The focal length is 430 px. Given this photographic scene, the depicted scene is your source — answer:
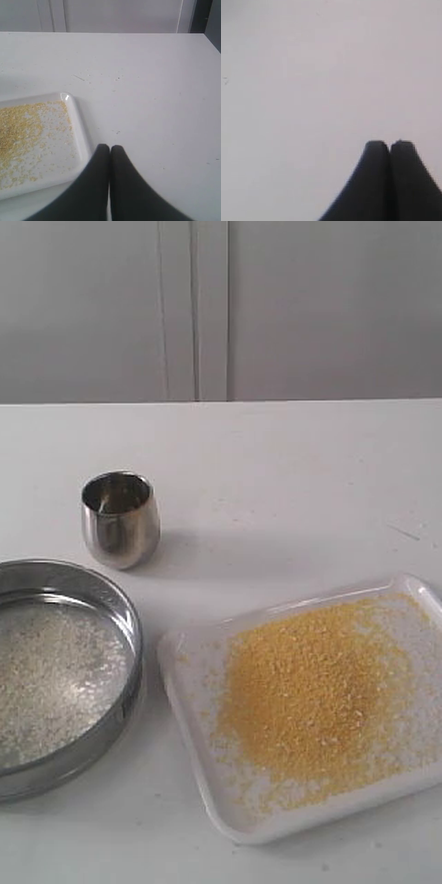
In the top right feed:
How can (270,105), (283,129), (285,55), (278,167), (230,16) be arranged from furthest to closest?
(230,16) > (285,55) > (270,105) > (283,129) > (278,167)

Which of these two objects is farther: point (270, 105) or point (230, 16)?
point (230, 16)

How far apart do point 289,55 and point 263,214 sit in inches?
9.74

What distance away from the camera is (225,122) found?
1.650 ft

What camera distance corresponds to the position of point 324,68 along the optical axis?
0.54m

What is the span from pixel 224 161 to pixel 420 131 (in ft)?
0.65

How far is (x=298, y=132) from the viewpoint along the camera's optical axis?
0.46 meters

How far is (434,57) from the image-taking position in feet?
1.67

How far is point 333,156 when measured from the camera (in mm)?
428

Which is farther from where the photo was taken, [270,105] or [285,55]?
[285,55]

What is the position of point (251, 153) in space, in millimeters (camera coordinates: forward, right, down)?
(456, -80, 42)

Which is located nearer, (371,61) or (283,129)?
(283,129)

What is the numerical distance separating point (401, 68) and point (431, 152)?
13.8cm

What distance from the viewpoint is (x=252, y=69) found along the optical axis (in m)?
0.57

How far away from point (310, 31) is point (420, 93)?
219 mm

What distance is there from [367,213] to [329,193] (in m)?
0.32

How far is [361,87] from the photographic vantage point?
498 mm

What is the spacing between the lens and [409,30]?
0.57 meters

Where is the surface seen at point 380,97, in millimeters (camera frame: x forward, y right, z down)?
(476, 54, -14)

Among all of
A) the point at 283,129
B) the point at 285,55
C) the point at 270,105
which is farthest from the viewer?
the point at 285,55

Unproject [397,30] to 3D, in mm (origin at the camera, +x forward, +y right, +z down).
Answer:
(572, 89, -108)

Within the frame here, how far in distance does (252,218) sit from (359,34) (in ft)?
0.96

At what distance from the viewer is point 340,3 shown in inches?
26.31
